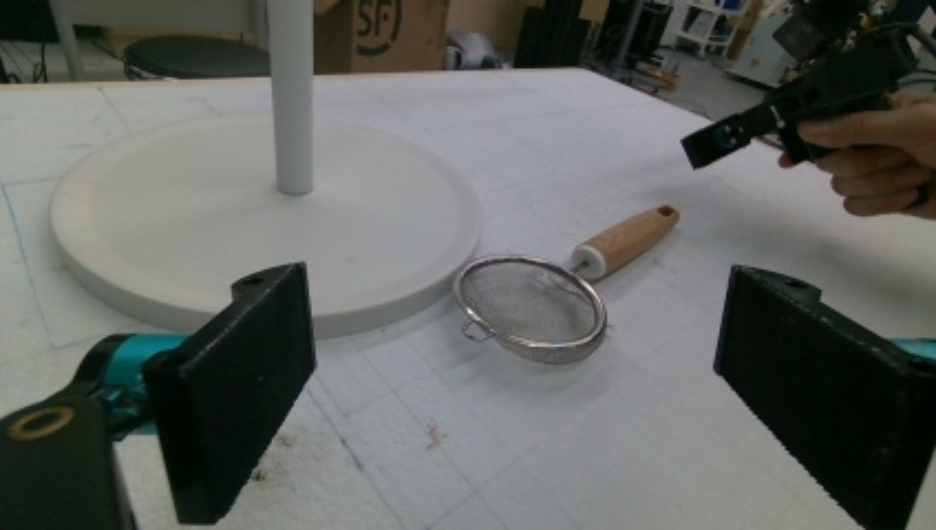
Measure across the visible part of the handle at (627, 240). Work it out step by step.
Actual span ≈ 2.0 cm
Edge pixels: (618, 223), (634, 254)
Span in the image = √((634 − 618)² + (254 − 223)²) = 35 px
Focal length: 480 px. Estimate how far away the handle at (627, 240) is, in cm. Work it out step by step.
Distance = focal length × actual span ÷ span in the image = 480 × 2.0 ÷ 35 = 27.4 cm
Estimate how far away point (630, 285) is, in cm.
26.9
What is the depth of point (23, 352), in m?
0.163
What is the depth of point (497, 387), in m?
0.192
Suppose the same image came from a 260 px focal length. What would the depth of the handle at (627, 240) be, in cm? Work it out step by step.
Distance = focal length × actual span ÷ span in the image = 260 × 2.0 ÷ 35 = 14.9 cm
